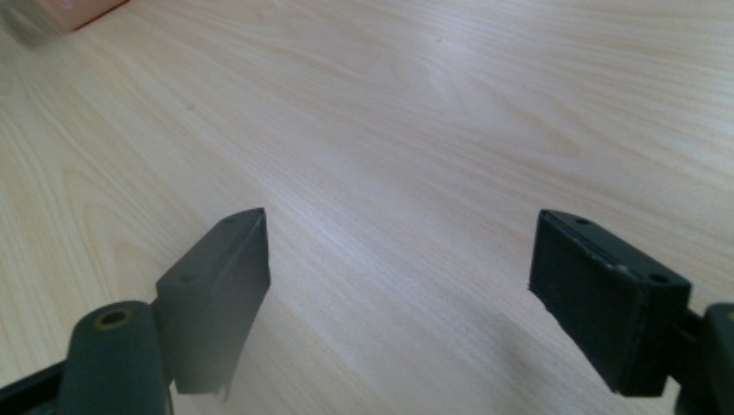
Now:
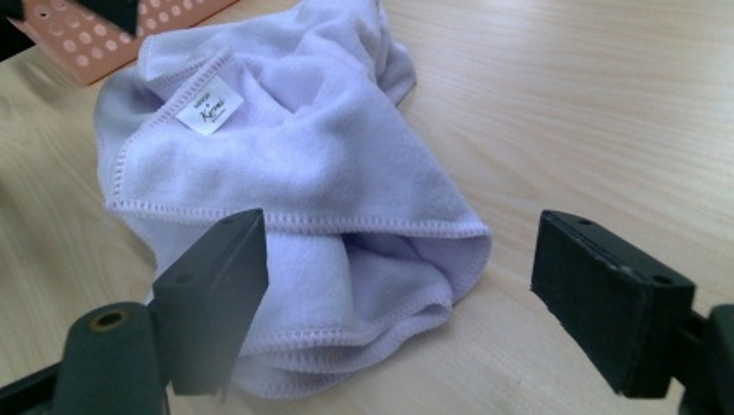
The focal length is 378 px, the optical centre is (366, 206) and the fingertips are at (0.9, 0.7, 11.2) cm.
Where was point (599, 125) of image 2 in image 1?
[650, 72]
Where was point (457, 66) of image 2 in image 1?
[482, 7]
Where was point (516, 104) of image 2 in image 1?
[551, 50]
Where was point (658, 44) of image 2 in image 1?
out of view
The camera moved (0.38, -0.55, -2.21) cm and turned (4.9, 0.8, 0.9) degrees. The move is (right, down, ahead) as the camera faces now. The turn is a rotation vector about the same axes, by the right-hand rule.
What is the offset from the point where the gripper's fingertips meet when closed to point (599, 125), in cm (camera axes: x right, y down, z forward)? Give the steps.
In image 1: (650, 72)
Lens distortion: small
Without the rotation = (650, 72) rotated by (-4.9, -0.8, -0.9) degrees = (633, 104)
Shift in x = 633 - 599 = 34 px
Pixels from centre = 633 - 366 = 267 px
Depth = (focal length * move right - pixels from centre * move ahead) / shift = (378 * 0.38 - 267 * (-2.21)) / 34 = (143.64 - (-590.07)) / 34 = 733.71 / 34 = 21.6 cm
Right of the camera ~ 13.5 cm
Down from the camera ~ -4.7 cm
Offset = (right, down, depth) - fingertips = (13.5, -4.7, 21.6) - (0.9, 0.7, 11.2) = (12.6, -5.4, 10.4) cm
Would closing now pinch that exact spot? no
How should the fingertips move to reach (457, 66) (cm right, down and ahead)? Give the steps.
In image 1: (482, 7)
Lens distortion: small
Without the rotation = (482, 7) rotated by (-4.9, -0.8, -0.9) degrees = (469, 46)
Shift in y = 46 - 66 = -20 px
Pixels from centre = 46 - 206 = -160 px
Depth = (focal length * move down - pixels from centre * move ahead) / shift = (378 * (-0.55) - (-160) * (-2.21)) / (-20) = (-207.9 - 353.6) / (-20) = -561.5 / (-20) = 28.1 cm
Right of the camera ~ 6.9 cm
Down from the camera ~ -10.5 cm
Offset = (right, down, depth) - fingertips = (6.9, -10.5, 28.1) - (0.9, 0.7, 11.2) = (6.0, -11.2, 16.9) cm
Would closing now pinch that exact spot? no
